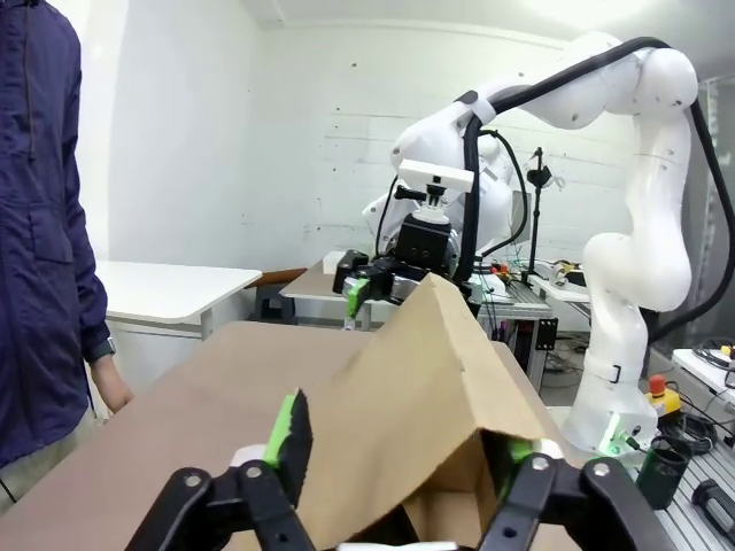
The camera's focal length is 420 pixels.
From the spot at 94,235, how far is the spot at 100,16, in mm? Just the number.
1020
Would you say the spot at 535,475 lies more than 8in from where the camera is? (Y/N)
N
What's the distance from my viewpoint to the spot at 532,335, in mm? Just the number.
1816
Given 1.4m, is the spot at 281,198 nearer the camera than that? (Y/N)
N
